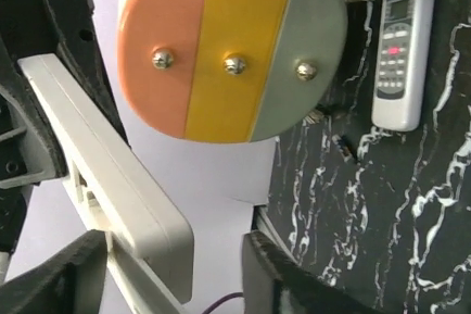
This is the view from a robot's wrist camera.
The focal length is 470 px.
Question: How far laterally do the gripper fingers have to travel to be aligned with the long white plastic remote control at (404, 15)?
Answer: 0.189 m right.

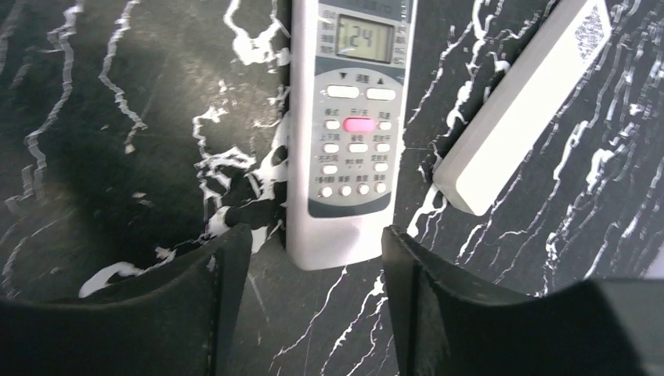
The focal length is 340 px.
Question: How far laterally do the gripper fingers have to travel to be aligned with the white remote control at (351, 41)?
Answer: 0.016 m right.

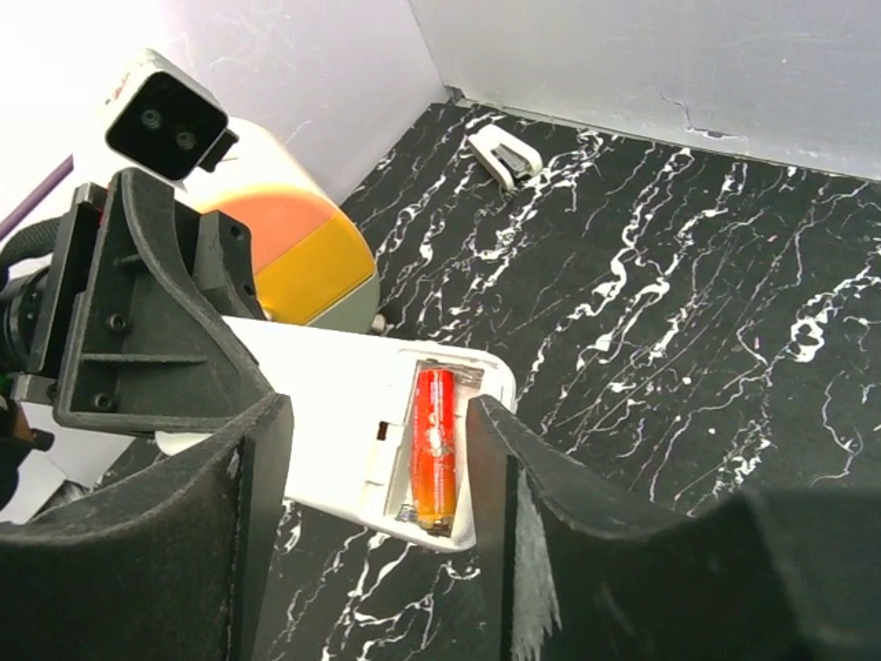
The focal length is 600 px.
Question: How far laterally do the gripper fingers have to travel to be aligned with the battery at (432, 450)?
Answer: 0.015 m right.

